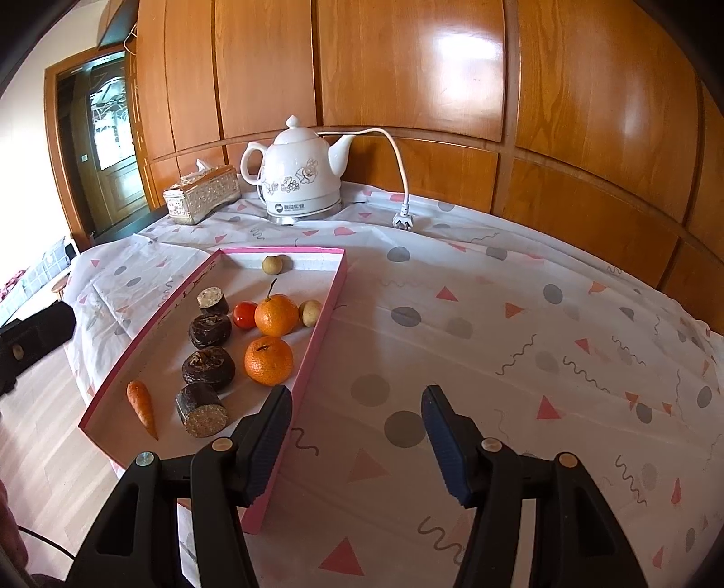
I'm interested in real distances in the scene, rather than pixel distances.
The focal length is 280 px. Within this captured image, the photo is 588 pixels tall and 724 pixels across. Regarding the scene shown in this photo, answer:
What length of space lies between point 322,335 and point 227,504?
19.6 cm

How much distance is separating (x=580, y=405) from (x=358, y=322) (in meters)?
0.23

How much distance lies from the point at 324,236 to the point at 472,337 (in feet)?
0.79

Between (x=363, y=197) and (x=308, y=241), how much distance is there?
20.3cm

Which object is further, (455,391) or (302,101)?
(302,101)

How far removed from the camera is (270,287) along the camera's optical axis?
314mm

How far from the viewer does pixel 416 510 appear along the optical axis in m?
0.14

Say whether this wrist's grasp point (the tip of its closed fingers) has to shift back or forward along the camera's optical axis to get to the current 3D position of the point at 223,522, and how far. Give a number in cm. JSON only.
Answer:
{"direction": "back", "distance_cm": 8.5}

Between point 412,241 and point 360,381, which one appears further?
point 412,241

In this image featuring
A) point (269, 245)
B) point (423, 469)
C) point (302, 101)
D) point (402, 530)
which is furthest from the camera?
point (302, 101)

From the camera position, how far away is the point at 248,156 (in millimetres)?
451

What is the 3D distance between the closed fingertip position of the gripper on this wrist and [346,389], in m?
0.09

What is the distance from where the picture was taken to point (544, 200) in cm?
35.9

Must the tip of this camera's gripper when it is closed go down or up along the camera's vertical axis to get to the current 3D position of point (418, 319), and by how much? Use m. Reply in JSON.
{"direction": "up", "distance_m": 0.033}

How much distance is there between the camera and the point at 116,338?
10.11 inches

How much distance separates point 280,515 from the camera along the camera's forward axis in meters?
0.14

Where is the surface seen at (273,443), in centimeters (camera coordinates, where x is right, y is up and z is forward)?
(-2.9, -4.5, 8.8)

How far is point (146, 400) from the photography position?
0.598ft

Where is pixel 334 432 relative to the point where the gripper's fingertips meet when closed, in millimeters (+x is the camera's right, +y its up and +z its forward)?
(-16, -46, 55)

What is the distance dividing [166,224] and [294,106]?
42.7 cm

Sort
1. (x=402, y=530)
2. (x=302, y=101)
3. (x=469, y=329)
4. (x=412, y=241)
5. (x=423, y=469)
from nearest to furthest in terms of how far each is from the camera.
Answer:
(x=402, y=530) < (x=423, y=469) < (x=469, y=329) < (x=412, y=241) < (x=302, y=101)

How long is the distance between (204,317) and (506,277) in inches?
13.93

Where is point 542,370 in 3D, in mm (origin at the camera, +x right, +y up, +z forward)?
(180, -53, 221)

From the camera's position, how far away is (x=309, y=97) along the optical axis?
0.46 meters

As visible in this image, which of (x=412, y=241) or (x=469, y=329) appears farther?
(x=412, y=241)

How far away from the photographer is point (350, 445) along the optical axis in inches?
6.96

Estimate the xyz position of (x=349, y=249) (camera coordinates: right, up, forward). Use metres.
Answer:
(-0.008, 0.088, 0.366)
